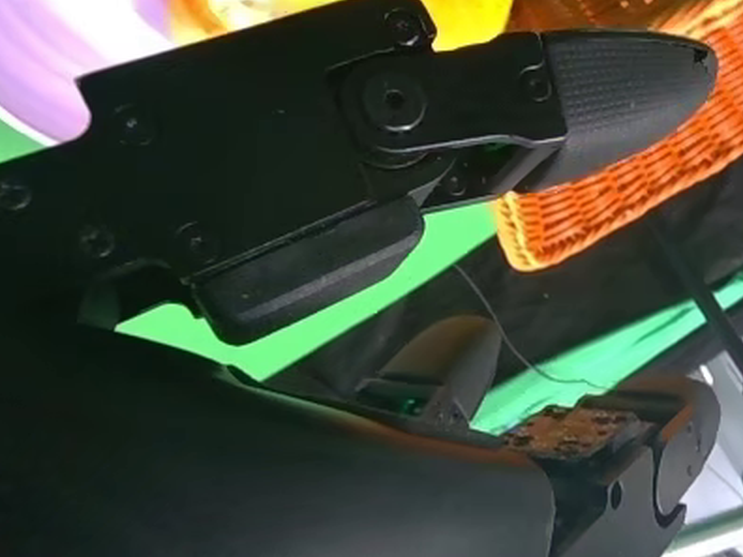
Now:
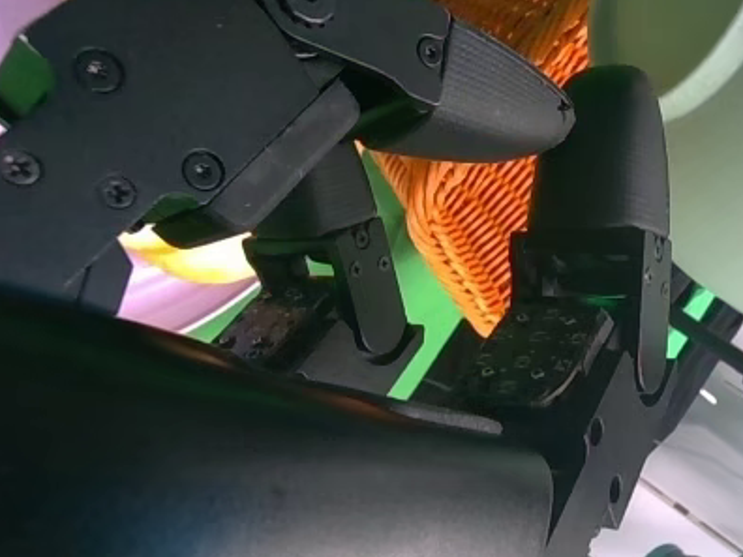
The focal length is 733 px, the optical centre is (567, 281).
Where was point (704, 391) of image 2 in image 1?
[705, 368]
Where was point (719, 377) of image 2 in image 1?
[723, 361]
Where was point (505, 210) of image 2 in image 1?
hidden
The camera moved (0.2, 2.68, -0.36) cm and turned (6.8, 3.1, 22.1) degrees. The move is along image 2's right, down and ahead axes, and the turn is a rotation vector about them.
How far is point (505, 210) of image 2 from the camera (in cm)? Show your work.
Same point in image 1: hidden, so can't triangulate
Depth ≈ 46.4 cm
